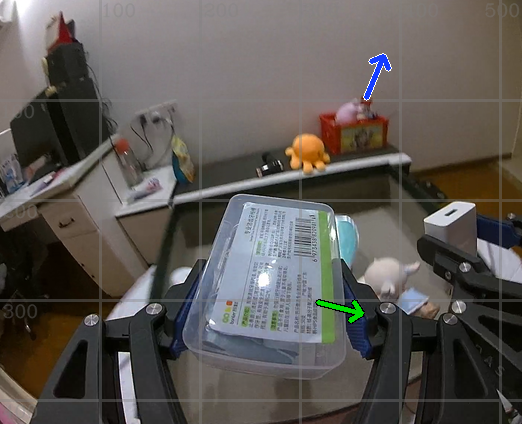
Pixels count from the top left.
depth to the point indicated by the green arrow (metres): 0.072
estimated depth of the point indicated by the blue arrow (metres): 0.937
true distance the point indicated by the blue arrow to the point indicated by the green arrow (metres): 1.416
